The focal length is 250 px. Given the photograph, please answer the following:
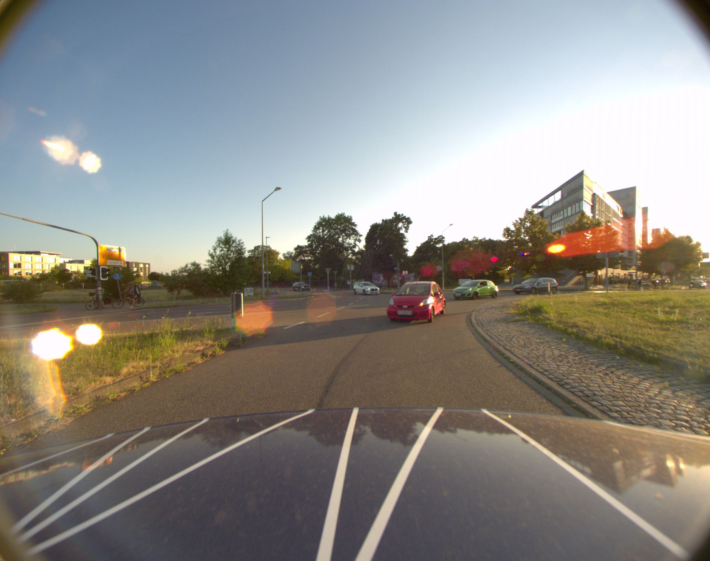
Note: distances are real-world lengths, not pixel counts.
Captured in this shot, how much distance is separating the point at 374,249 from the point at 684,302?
4439cm

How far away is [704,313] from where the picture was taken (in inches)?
319

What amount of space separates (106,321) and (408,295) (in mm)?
15226

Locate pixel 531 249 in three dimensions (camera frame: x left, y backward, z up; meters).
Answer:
(-26.36, -37.57, 5.05)

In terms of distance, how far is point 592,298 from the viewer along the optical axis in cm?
1501

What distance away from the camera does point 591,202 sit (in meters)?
68.0

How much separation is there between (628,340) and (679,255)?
70.2 meters

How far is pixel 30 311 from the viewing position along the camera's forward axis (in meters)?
17.1

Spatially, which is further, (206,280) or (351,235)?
(351,235)

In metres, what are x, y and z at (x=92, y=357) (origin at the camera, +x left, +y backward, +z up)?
(5.30, -5.00, -1.48)

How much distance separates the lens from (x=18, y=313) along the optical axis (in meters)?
16.6

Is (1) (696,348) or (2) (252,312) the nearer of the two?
(1) (696,348)

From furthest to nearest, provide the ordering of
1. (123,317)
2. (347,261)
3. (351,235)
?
1. (351,235)
2. (347,261)
3. (123,317)

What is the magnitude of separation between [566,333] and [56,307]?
3113 centimetres

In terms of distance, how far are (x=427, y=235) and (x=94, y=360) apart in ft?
255

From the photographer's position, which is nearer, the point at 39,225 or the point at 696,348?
the point at 696,348

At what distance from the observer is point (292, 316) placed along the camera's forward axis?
12.0 meters

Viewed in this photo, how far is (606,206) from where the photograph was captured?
3062 inches

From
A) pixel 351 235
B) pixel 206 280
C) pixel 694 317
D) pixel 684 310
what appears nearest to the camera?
pixel 694 317

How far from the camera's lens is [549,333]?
21.8ft

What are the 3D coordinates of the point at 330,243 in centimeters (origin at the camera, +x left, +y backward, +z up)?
(670, -6374, 1019)

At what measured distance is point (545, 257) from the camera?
38.9m

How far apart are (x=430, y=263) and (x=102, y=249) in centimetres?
5166
